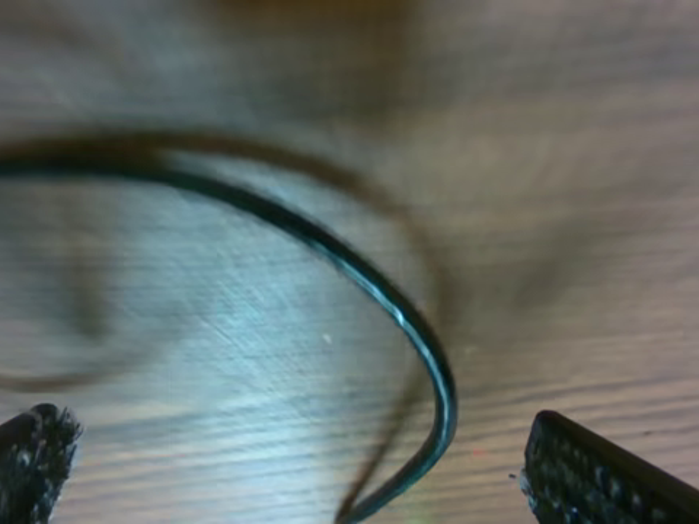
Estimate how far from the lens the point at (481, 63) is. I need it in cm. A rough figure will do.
Depth: 8 cm.
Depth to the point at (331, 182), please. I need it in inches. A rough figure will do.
Maybe 3 in.
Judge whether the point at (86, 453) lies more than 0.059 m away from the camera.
yes
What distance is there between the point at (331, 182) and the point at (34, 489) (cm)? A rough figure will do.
Estimated: 7 cm.
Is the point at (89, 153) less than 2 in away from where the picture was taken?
no
